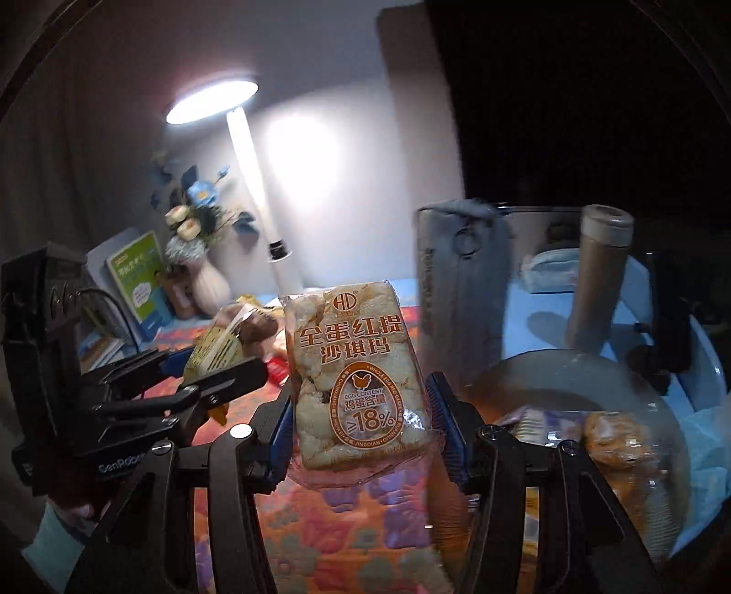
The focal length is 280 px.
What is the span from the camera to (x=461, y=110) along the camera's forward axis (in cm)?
30.3

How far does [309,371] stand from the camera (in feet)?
0.316

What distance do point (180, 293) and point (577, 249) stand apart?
0.891 m

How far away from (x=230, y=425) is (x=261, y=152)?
19.30 inches

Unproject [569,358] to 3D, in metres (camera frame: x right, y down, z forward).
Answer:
(0.216, 0.056, 0.232)

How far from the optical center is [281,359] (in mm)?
412

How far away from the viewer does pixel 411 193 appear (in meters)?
0.484

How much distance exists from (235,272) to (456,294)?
58.3cm

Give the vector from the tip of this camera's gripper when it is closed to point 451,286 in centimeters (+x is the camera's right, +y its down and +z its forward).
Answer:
(7.6, -5.2, 10.8)

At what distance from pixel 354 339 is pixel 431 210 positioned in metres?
0.178

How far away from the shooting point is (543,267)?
413 mm

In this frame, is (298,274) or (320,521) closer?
(320,521)

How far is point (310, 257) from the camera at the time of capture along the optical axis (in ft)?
1.949

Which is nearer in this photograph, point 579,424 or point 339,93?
point 579,424

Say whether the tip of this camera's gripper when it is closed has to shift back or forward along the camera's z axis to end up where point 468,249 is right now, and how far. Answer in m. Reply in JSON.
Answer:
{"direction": "forward", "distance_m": 0.094}

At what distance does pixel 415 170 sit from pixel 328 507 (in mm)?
513

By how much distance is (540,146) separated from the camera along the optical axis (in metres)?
0.299

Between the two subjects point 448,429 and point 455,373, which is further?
point 455,373

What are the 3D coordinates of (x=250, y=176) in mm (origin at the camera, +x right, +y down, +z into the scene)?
(-200, -229, 434)

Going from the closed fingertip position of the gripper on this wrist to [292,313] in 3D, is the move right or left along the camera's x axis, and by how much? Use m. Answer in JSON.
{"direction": "left", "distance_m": 0.030}

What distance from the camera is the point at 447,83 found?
0.286m

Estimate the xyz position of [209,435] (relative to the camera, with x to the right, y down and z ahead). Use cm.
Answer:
(-21.3, 18.0, 31.8)

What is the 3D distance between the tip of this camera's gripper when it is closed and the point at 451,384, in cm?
18.2

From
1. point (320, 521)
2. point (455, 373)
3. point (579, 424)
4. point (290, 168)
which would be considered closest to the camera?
point (579, 424)

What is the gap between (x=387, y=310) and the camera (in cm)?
10.7

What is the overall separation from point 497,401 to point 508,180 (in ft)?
1.002

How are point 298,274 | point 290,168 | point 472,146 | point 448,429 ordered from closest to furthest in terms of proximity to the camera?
point 448,429
point 472,146
point 290,168
point 298,274
